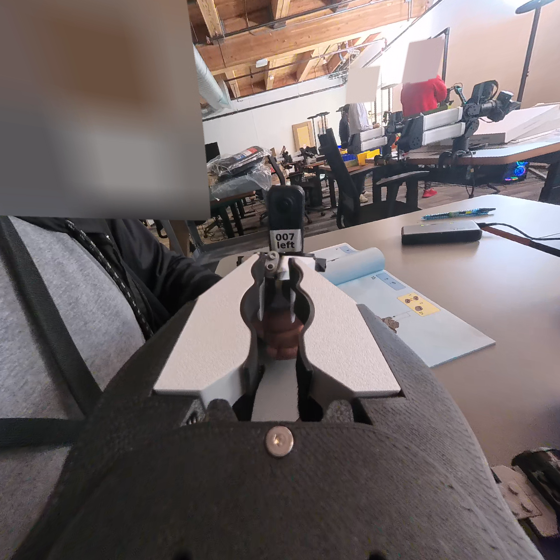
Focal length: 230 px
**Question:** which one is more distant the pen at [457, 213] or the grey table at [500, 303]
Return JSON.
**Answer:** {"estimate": "pen"}

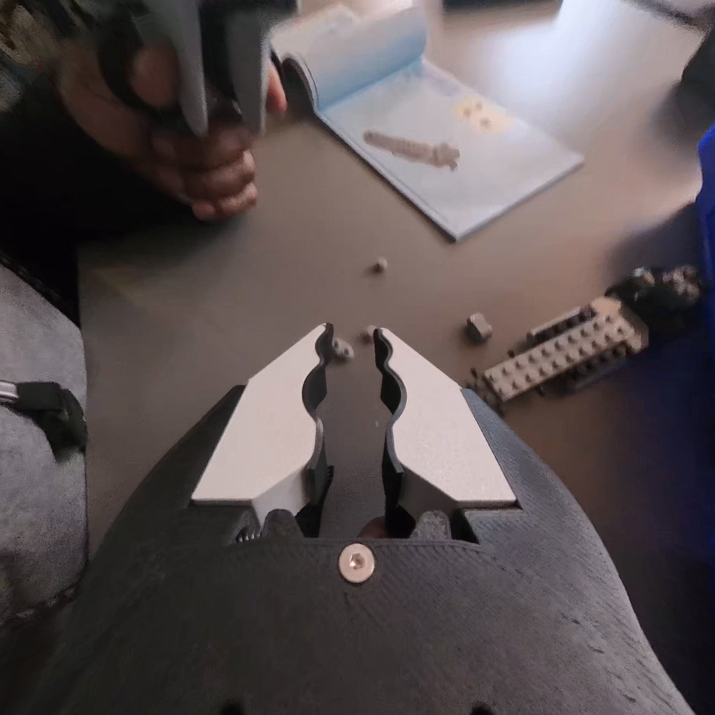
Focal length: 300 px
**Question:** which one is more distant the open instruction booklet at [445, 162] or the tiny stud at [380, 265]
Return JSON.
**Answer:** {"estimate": "open instruction booklet"}

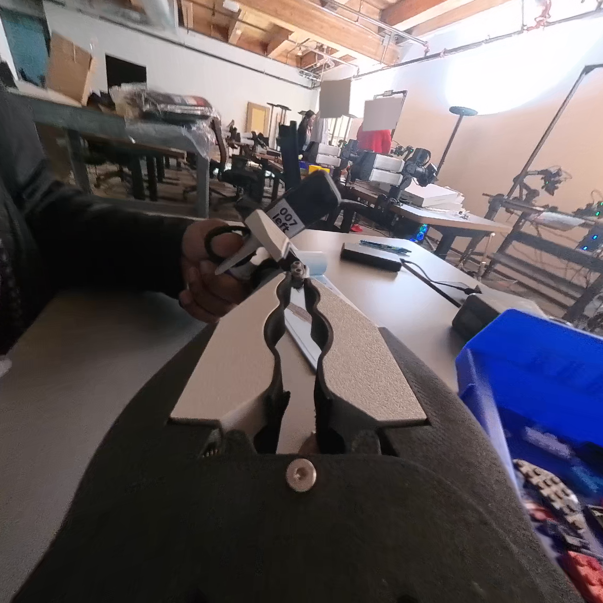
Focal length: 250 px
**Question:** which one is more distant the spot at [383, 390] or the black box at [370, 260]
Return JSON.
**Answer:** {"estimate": "black box at [370, 260]"}

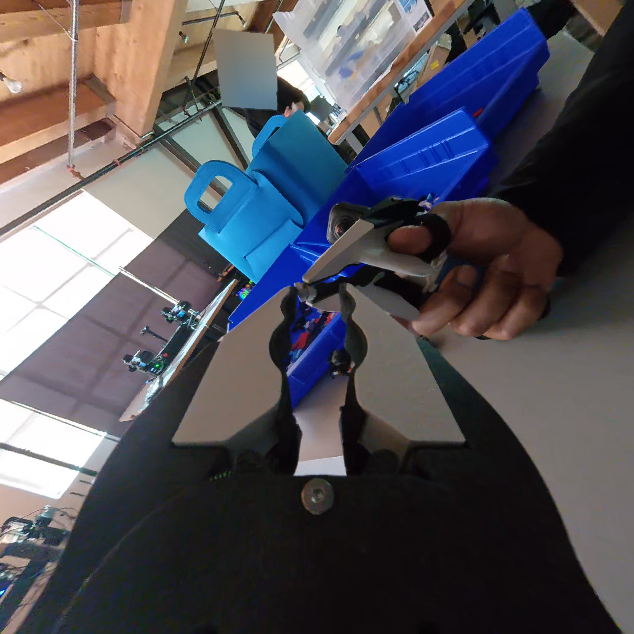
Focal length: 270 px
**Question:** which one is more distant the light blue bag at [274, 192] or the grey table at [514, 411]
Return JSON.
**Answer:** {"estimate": "light blue bag"}

